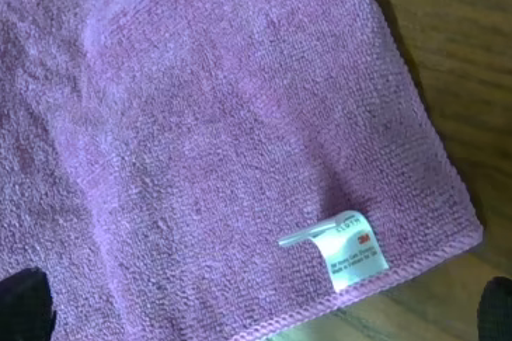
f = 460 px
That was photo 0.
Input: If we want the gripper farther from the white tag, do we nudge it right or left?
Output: Left.
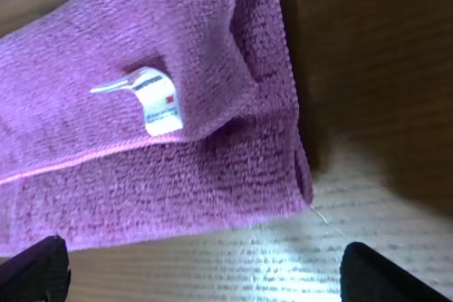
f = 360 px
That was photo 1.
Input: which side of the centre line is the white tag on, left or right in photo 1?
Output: Left.
